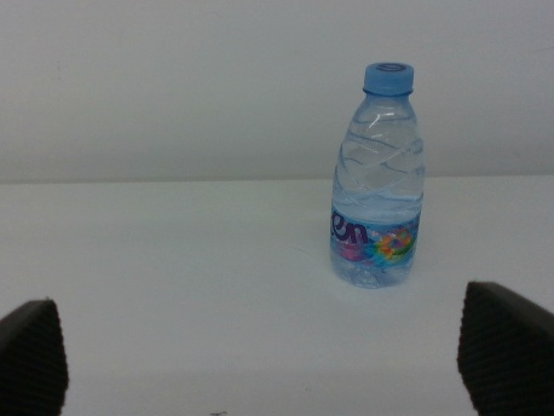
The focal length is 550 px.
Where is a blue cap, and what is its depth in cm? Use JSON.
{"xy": [390, 76], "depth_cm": 35.5}
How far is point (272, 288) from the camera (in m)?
0.43
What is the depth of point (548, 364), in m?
0.09
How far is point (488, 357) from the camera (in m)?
0.10
